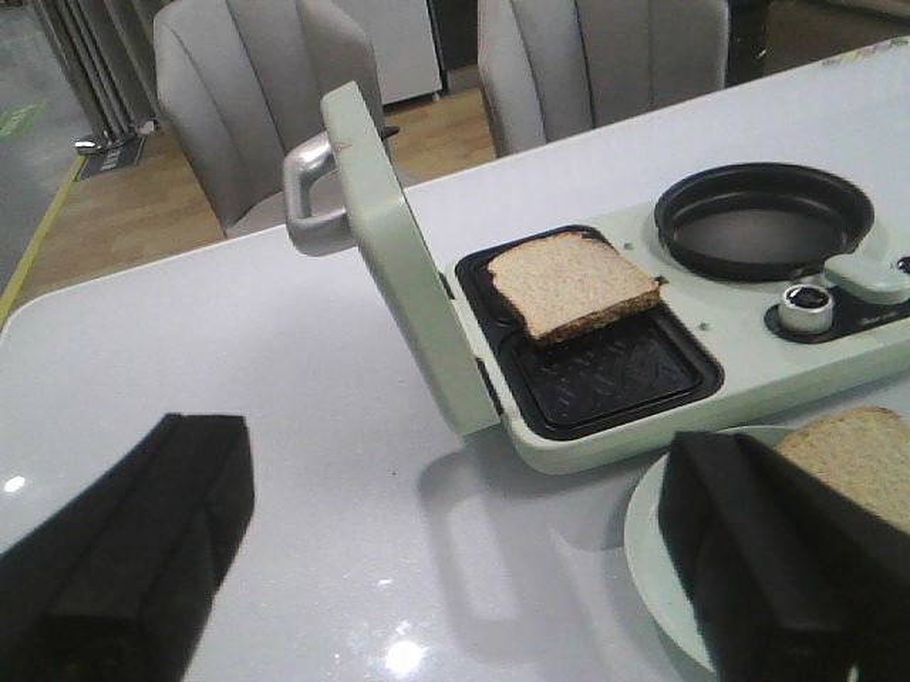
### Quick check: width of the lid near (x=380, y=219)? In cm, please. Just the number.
3.1

